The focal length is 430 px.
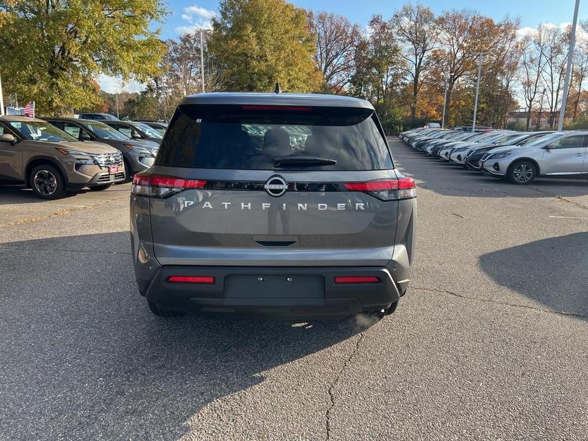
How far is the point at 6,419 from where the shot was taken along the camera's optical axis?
240 centimetres

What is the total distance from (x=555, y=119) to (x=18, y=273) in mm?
66629

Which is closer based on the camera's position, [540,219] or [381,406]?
[381,406]

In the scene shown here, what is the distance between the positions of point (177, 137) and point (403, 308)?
2526mm

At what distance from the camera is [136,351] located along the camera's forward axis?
3.15 meters

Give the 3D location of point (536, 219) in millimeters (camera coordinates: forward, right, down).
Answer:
(8039, 4557, -18)

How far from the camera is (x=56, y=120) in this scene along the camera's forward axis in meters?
11.7

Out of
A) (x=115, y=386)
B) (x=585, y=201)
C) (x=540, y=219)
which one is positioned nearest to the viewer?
(x=115, y=386)

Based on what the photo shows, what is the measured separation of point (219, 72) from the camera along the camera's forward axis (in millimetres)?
41688

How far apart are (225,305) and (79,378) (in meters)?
1.09

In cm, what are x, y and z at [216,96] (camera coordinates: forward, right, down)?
(287, -52, -83)

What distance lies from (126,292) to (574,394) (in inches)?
148

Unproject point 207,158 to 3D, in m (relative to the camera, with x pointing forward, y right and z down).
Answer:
(2.71, -0.55, -0.39)

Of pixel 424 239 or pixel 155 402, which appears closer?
pixel 155 402

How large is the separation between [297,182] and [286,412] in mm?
1379

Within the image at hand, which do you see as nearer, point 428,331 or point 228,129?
point 228,129

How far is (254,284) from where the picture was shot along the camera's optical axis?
270 centimetres

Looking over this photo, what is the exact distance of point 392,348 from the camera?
3262mm

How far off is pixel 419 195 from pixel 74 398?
31.1 ft

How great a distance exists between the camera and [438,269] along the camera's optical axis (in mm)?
5105

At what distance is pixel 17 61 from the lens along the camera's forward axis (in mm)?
15789

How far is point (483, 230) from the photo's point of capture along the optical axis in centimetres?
713

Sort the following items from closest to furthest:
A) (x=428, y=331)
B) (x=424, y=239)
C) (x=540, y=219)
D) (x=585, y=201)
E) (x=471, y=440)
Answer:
(x=471, y=440) < (x=428, y=331) < (x=424, y=239) < (x=540, y=219) < (x=585, y=201)
